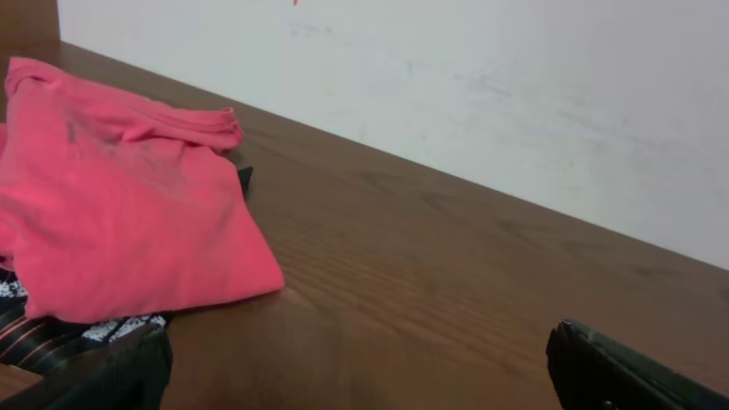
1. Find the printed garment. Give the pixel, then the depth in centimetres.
(1, 304), 21.7 cm
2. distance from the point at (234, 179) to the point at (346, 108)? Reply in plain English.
Roughly 26.9 cm in a straight line.
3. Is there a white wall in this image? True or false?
true
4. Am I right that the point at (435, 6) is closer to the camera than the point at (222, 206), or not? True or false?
false
